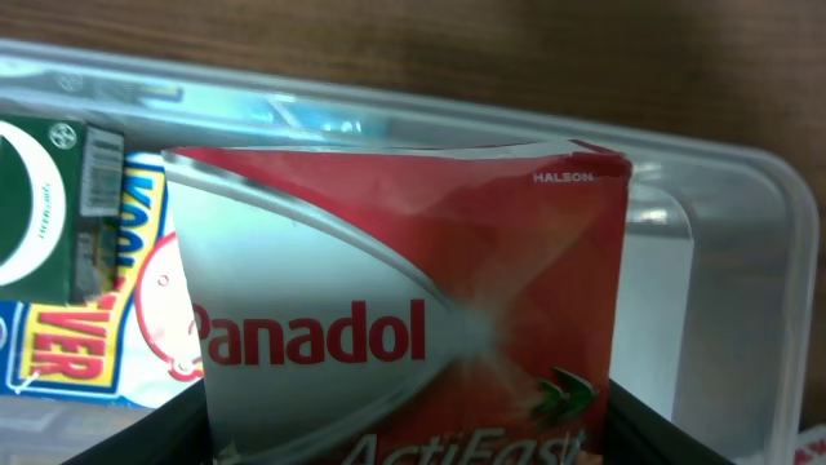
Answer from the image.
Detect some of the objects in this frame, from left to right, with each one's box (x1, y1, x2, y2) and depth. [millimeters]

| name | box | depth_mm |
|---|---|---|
| clear plastic container | [0, 41, 818, 464] | 209 |
| dark green box | [0, 114, 124, 304] | 138 |
| blue and yellow packet | [0, 154, 203, 408] | 167 |

